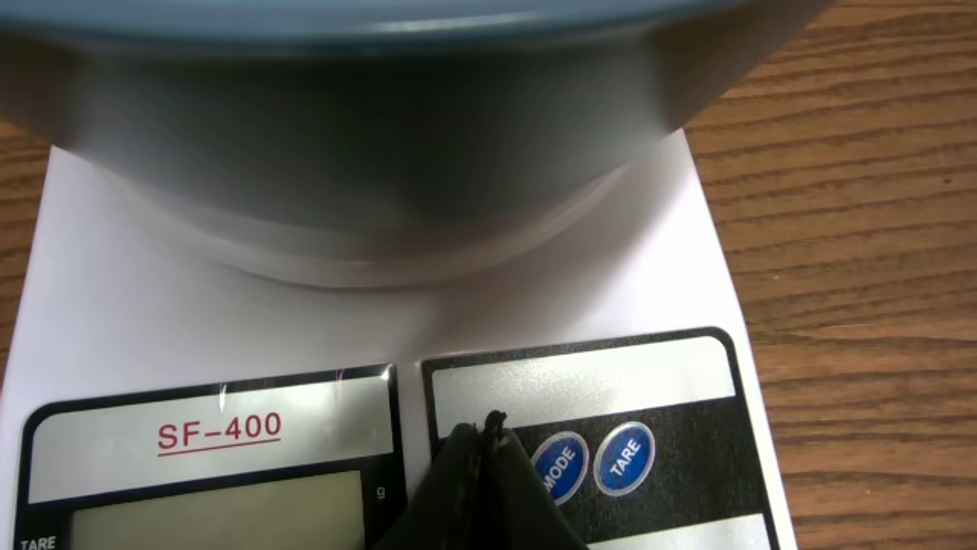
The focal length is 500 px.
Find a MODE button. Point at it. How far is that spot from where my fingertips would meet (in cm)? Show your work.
Where the fingertips would meet: pixel (485, 451), depth ≈ 9.5 cm
MODE button: pixel (556, 468), depth ≈ 9.9 cm
Ahead = object depth - fingertip depth = 9.9 - 9.5 = 0.4 cm
Right of the fingertips ≈ 1.4 cm
Down from the fingertips ≈ 0.5 cm
Straight-line distance = √(ahead² + right² + down²) = √(0.4² + 1.4² + 0.5²) = 1.5 cm
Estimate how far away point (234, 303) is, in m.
0.10
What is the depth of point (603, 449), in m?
0.10
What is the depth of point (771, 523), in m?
0.10
